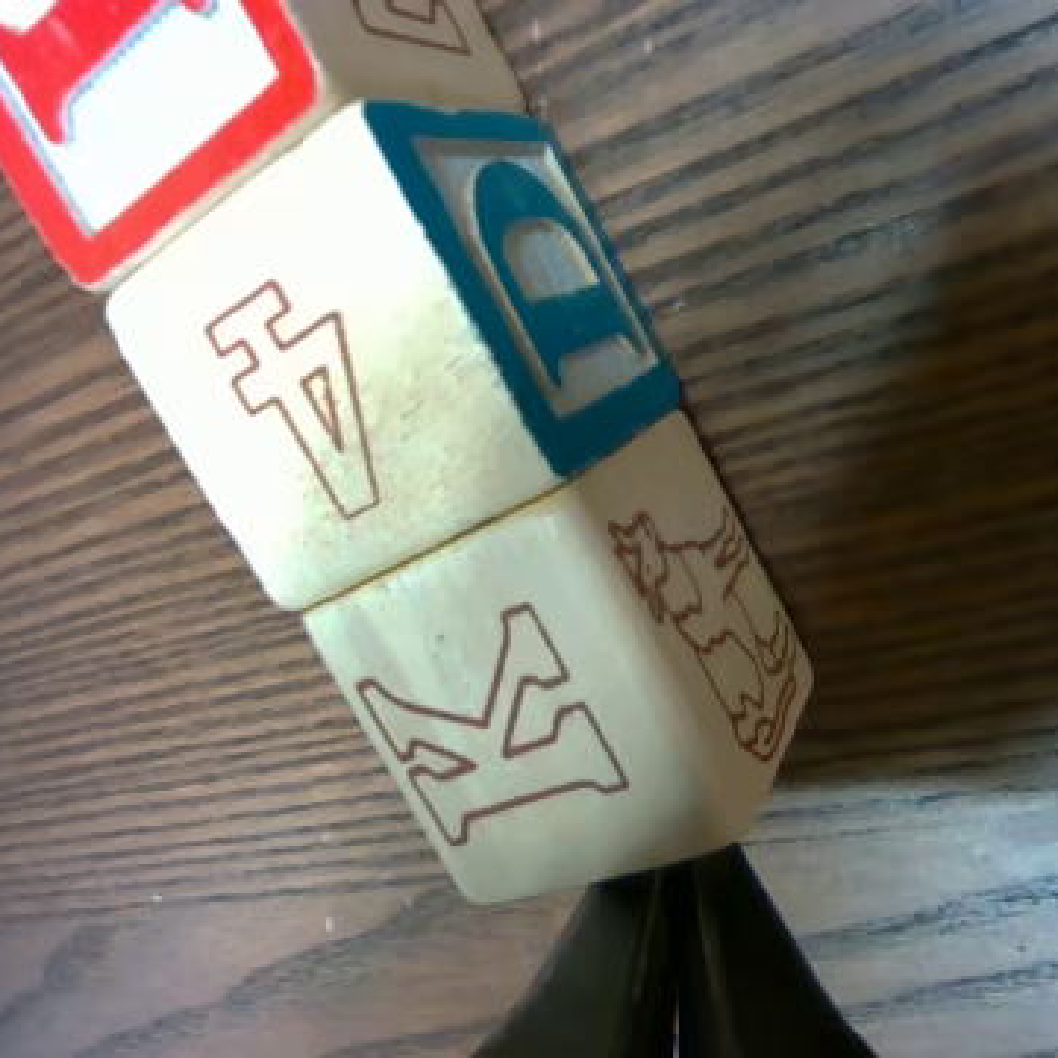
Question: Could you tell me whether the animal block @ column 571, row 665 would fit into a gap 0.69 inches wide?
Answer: Nope.

